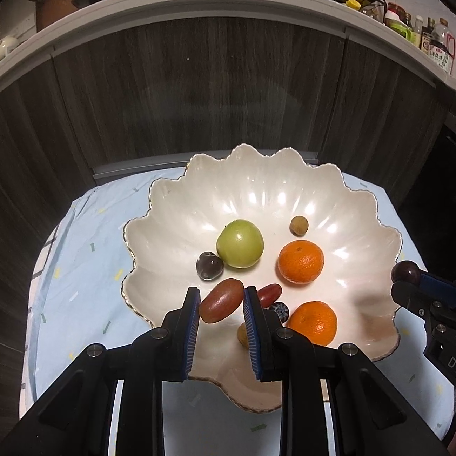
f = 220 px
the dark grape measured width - 2.8 cm.
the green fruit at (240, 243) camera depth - 20.2 cm.
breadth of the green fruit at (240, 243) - 4.7 cm.
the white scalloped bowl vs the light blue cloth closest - The light blue cloth.
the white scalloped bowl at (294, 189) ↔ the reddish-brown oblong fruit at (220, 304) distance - 21.1 cm.
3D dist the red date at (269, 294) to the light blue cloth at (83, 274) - 22.0 cm.
